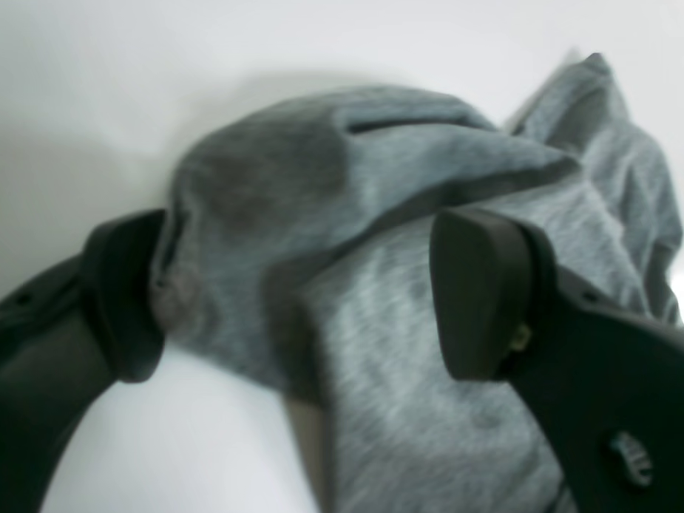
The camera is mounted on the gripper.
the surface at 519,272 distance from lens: 7.6 cm
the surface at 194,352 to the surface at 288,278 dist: 3.7 cm
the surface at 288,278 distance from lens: 13.1 cm
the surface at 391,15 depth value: 18.9 cm
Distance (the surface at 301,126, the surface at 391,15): 10.2 cm
